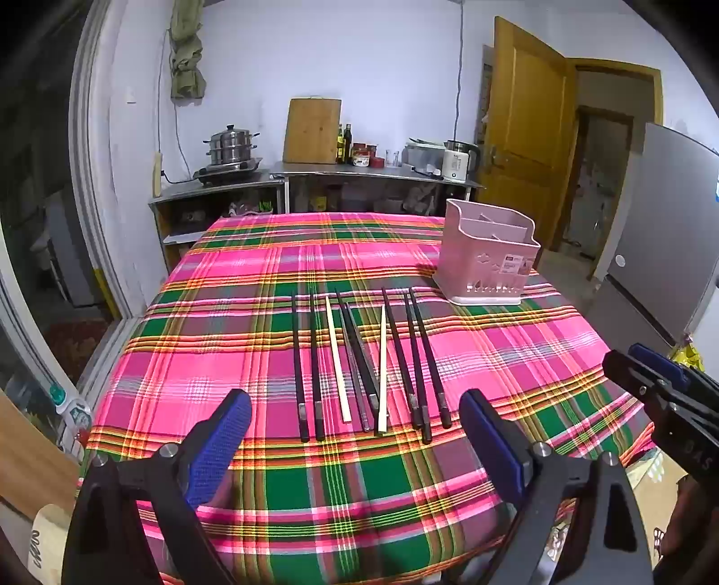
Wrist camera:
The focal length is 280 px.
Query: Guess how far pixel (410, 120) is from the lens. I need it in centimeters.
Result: 147.1 cm
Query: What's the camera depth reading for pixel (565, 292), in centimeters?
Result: 197.6 cm
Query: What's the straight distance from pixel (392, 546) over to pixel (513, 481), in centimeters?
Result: 15.9 cm
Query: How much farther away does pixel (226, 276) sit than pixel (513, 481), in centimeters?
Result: 36.8 cm
